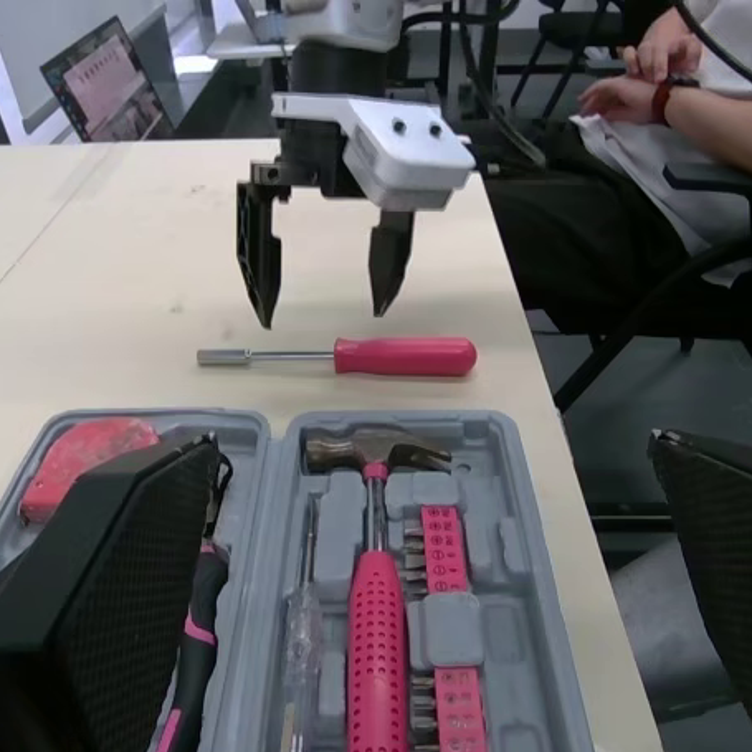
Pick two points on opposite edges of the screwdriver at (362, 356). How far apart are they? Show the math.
Physical size ~ 17.2 cm
Edge pixels: (197, 356), (476, 356)
Size in the image = 476 - 197 = 279 px
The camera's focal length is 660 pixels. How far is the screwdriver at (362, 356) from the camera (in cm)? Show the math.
Distance = focal length * physical size / size in the image = 660 * 17.2 / 279 = 40.7 cm
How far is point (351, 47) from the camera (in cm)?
29.3
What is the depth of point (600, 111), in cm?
94.0
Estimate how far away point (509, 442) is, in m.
0.323
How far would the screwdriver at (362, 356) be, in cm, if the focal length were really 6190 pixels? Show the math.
Distance = focal length * physical size / size in the image = 6190 * 17.2 / 279 = 381.6 cm
